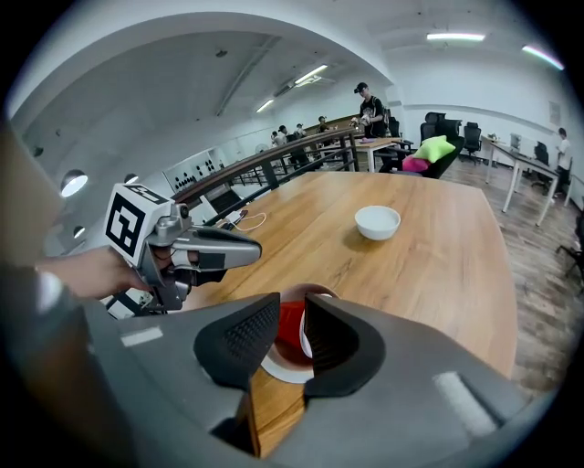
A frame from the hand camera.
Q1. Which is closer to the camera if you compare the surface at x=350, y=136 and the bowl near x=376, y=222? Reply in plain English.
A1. It's the bowl near x=376, y=222.

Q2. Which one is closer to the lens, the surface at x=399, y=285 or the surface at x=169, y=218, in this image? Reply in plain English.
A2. The surface at x=169, y=218 is nearer the lens.

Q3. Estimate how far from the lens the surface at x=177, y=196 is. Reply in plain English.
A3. I'd say 58.6 centimetres.

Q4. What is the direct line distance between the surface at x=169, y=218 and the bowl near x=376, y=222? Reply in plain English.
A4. About 39.4 centimetres, straight-line.

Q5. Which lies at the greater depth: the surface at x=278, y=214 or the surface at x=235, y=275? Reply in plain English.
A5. The surface at x=278, y=214, by depth.

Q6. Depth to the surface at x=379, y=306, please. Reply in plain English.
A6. Roughly 17.7 centimetres from the viewpoint.

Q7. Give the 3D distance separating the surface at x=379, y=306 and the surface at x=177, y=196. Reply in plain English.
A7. Roughly 89.1 centimetres in a straight line.

